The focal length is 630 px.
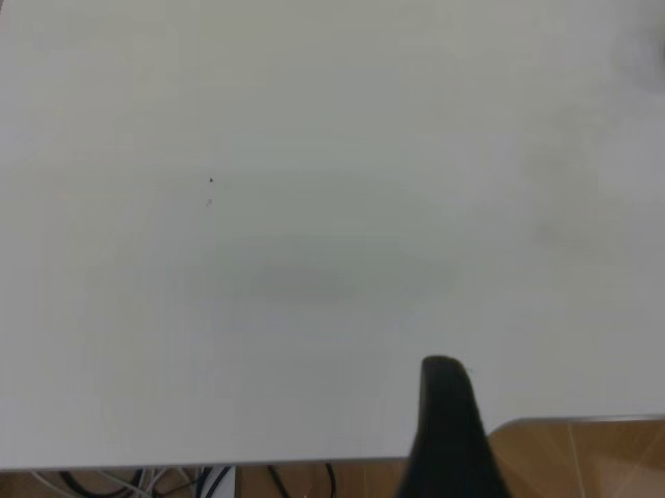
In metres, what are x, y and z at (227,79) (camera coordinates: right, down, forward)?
(-0.104, -0.165, 0.593)

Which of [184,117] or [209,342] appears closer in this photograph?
[209,342]

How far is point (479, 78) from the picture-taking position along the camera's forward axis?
0.599m

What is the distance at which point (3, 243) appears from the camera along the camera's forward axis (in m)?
0.518

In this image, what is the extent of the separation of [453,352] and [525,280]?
0.282ft

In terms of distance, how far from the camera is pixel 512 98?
58.9 centimetres

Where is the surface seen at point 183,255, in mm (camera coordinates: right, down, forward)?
(-126, -1, 515)

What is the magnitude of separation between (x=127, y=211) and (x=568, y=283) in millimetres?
365

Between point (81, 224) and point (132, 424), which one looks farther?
point (81, 224)

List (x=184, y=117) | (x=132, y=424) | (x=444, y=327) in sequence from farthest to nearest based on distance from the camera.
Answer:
(x=184, y=117) > (x=444, y=327) > (x=132, y=424)

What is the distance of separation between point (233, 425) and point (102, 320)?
0.435 ft

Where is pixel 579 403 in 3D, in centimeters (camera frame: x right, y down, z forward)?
(17.5, 10.8, 47.0)

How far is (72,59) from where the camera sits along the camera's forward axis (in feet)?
1.968

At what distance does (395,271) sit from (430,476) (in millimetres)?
425

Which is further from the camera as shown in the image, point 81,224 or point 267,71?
point 267,71

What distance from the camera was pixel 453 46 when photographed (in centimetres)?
61.5

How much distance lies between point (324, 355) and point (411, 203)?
15.2 cm

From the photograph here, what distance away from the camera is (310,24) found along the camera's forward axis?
2.047 feet

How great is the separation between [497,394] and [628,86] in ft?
1.071

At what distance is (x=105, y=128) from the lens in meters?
0.567

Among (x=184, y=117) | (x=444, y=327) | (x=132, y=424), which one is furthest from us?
(x=184, y=117)

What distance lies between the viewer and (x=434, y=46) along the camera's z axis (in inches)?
24.20

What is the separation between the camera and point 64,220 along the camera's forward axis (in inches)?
20.76
